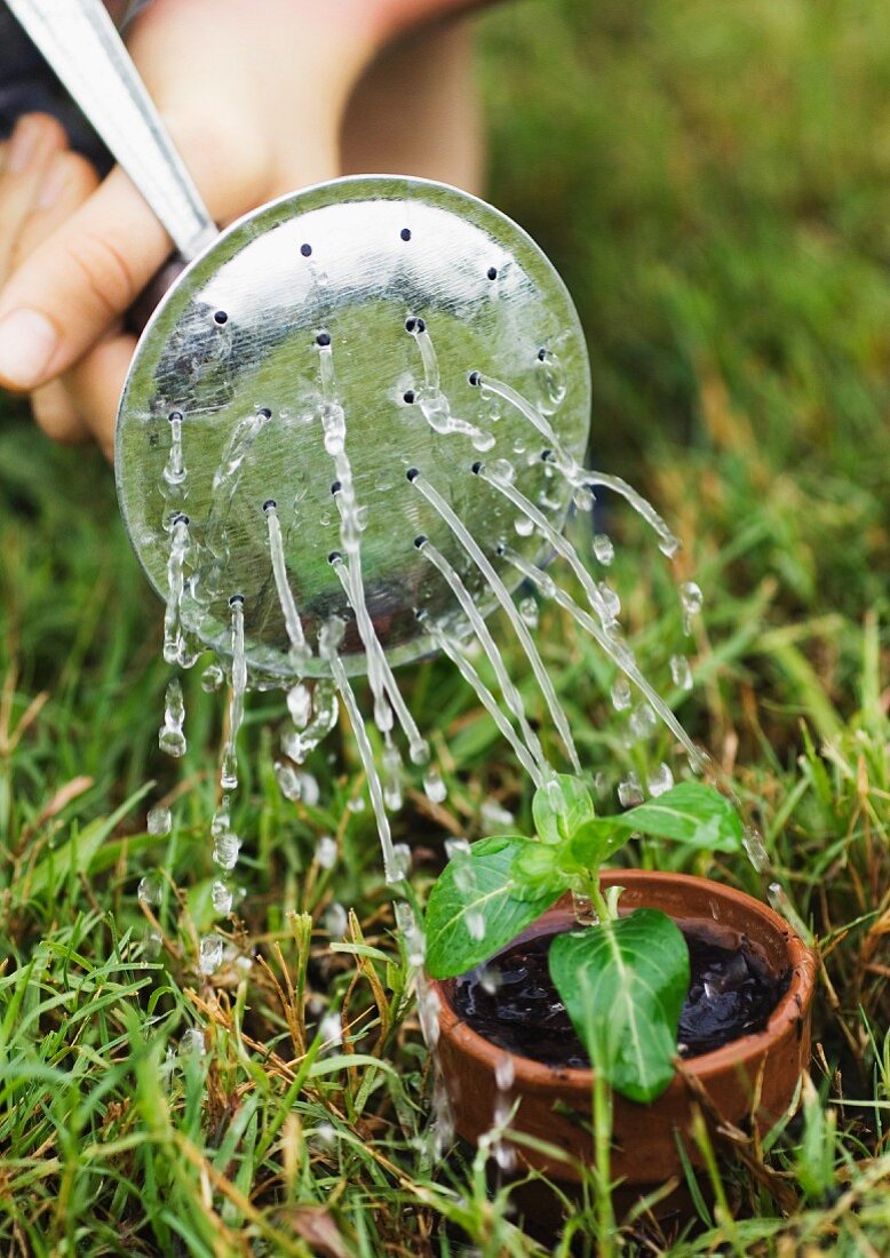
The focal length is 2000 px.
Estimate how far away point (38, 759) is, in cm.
64.5
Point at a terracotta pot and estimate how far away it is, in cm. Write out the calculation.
Pixel: (672, 1111)
Edges: (460, 1133), (815, 968)
Apparent span = sqrt((815 - 460)^2 + (1133 - 968)^2) = 391 px
Actual span: about 8.5 cm
Depth = focal length * actual span / apparent span = 2000 * 8.5 / 391 = 43.5 cm
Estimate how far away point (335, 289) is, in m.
0.485
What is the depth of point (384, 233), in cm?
48.9
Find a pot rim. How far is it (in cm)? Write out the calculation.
Pixel: (691, 1066)
Edges: (461, 1046), (812, 960)
Apparent span = sqrt((812 - 461)^2 + (1046 - 960)^2) = 361 px
Actual span: about 7.8 cm
Depth = focal length * actual span / apparent span = 2000 * 7.8 / 361 = 43.2 cm
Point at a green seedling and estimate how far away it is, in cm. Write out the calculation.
Pixel: (602, 953)
Edges: (534, 799), (673, 1076)
Apparent span = sqrt((673 - 534)^2 + (1076 - 799)^2) = 310 px
Actual span: about 6.8 cm
Depth = focal length * actual span / apparent span = 2000 * 6.8 / 310 = 43.9 cm
